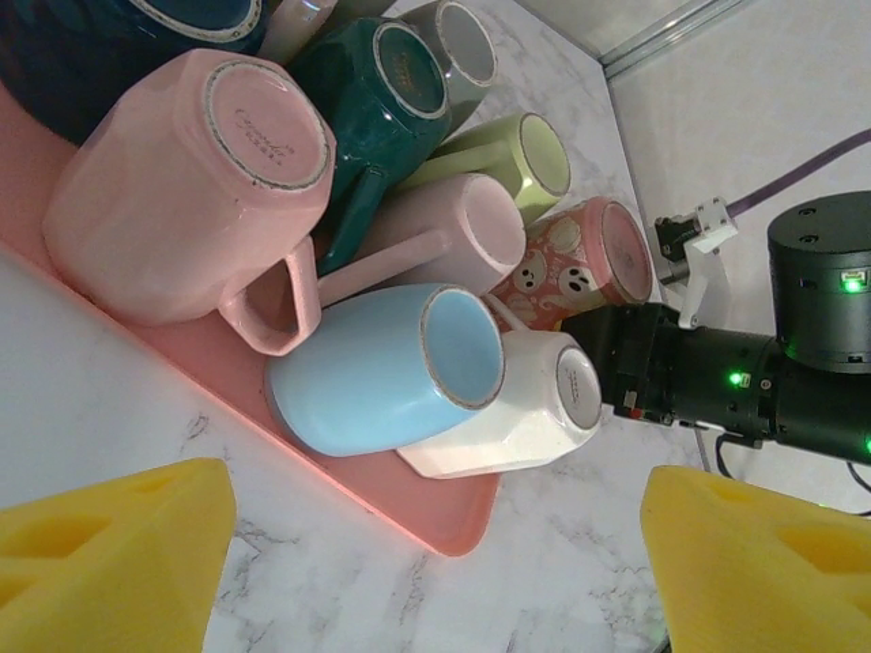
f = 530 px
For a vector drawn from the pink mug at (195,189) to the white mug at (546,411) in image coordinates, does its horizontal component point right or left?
right
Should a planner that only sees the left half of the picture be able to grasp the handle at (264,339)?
yes
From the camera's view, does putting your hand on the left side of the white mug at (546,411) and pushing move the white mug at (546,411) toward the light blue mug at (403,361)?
no
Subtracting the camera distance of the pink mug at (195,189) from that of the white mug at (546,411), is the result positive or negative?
positive
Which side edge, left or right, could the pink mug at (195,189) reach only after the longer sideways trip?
right
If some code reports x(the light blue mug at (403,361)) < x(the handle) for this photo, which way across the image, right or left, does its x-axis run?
left
